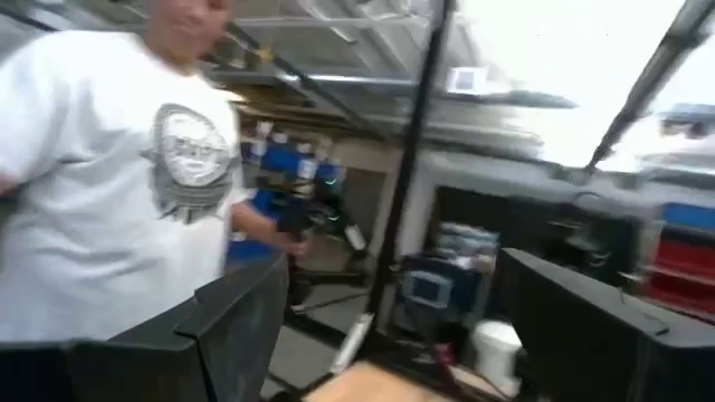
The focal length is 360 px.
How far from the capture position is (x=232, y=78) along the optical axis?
447.3 cm

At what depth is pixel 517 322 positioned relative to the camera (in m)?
0.09

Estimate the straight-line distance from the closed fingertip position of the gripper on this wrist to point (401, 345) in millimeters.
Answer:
887

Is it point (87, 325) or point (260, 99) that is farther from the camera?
point (260, 99)

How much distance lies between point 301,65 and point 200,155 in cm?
385.4

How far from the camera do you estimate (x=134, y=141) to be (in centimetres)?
53.0

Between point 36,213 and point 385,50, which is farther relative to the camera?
point 385,50

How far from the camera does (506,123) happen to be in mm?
4138

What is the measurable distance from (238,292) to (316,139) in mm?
4780

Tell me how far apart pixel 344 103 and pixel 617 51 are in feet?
9.46

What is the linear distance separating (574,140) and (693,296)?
6.356ft

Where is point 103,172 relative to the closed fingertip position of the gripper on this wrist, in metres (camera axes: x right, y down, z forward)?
(-0.378, -0.062, 0.403)

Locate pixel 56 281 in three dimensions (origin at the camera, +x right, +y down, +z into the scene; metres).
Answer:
(-0.433, 0.114, 0.509)

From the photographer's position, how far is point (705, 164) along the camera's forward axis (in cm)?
337.8

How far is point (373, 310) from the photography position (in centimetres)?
85.8

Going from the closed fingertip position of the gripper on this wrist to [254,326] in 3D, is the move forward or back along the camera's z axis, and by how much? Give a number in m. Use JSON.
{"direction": "back", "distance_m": 0.031}

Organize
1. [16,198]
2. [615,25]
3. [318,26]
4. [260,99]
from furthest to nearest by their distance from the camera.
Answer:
[260,99] → [318,26] → [615,25] → [16,198]

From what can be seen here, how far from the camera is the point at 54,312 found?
0.51m

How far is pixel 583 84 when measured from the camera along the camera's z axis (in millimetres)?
3091

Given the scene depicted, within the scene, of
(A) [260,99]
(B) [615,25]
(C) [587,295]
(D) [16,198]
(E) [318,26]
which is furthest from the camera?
(A) [260,99]

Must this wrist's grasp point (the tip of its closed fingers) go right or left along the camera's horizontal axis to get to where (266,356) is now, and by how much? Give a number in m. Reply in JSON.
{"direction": "left", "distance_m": 0.033}

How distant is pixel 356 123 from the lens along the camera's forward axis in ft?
15.27

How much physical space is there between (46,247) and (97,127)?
183 mm

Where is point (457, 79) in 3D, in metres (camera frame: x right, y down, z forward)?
(0.981, -1.227, 3.589)

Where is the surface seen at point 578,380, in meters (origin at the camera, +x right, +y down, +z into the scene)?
(0.044, 0.036, 0.071)
